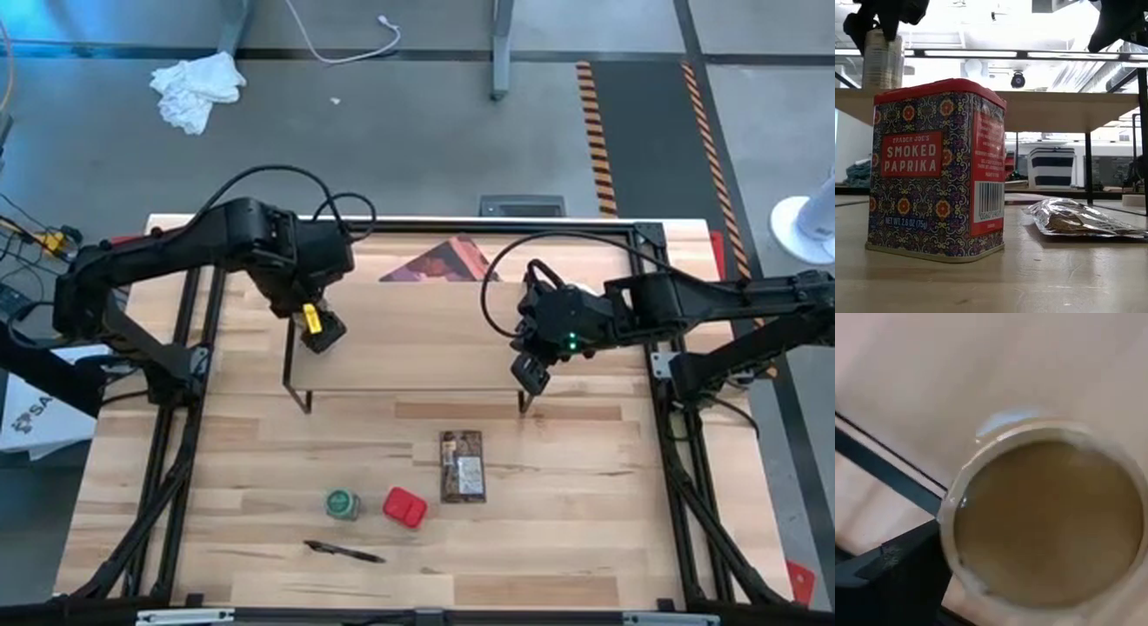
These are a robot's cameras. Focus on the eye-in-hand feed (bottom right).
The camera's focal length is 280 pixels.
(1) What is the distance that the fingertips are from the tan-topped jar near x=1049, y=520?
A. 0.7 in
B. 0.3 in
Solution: A. 0.7 in
